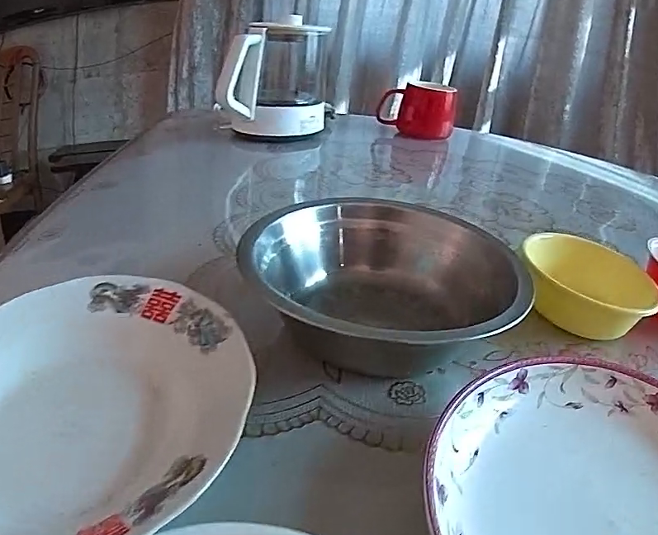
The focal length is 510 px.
Which is at a greater distance from the camera, pixel <655, 163> or pixel <636, 209>?
Pixel <655, 163>.

How much distance separates the camera from pixel <197, 90>?
6.1ft.

What's the distance from my viewpoint to pixel <125, 29>?
6.0ft.

Please report the distance between the lens and pixel <603, 27>.
5.1ft.

What's the distance to pixel <357, 390> from the camera position?
0.9ft.

Depth to pixel <27, 282>, please.
1.2ft.

